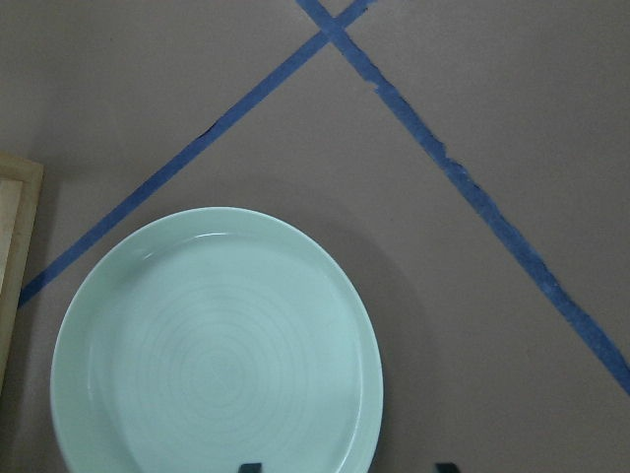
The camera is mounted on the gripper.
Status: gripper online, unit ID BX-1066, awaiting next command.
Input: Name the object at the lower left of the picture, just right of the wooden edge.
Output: It is a pale green round plate.
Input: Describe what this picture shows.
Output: A pale green round plate sits on a grey surface marked with crossing strips of blue tape, with part of a wooden object at the left edge.
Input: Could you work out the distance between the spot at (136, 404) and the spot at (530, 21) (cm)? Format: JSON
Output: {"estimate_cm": 31.2}
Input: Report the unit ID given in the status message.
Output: BX-1066
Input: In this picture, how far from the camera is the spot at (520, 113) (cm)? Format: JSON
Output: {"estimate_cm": 24.4}
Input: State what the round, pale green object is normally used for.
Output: Serving or holding food
